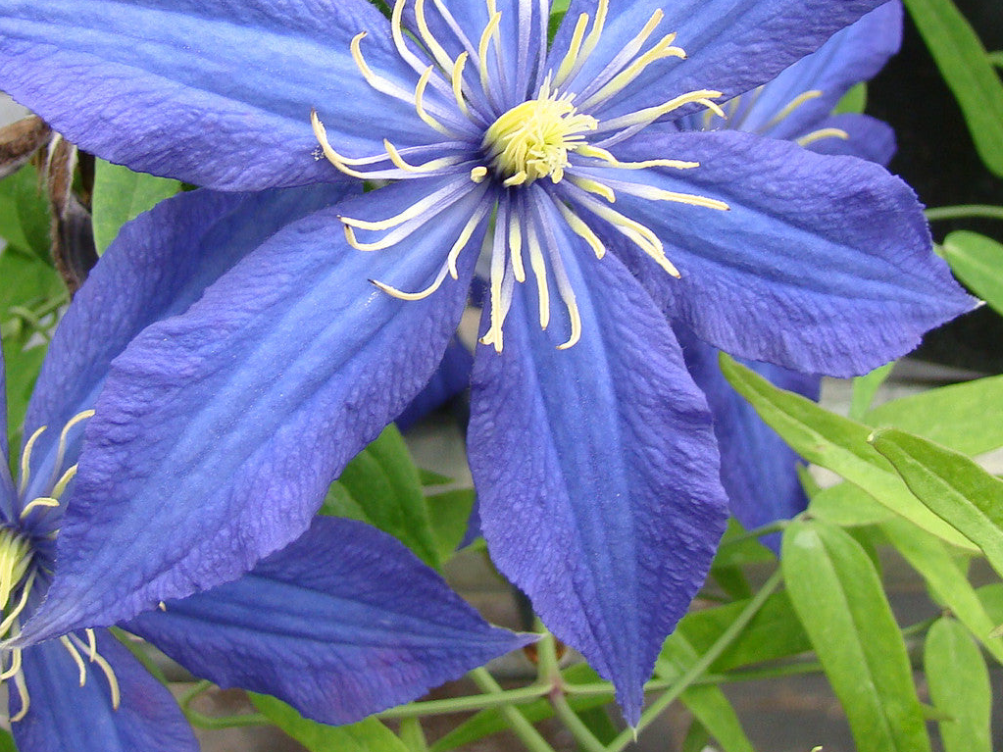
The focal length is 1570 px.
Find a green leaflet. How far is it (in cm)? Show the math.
Pixel: (834, 448)
Endpoints: (722, 361), (972, 547)
Apparent span = sqrt((972 - 722)**2 + (547 - 361)**2) = 312 px
Actual span ~ 3.5 cm
Distance = focal length * actual span / apparent span = 1570 * 3.5 / 312 = 17.6 cm
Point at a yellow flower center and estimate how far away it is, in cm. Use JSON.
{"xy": [536, 139], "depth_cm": 14.3}
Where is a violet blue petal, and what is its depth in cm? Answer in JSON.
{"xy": [170, 47], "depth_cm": 14.1}
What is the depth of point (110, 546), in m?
0.14
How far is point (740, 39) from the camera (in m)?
0.15
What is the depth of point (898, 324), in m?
0.15
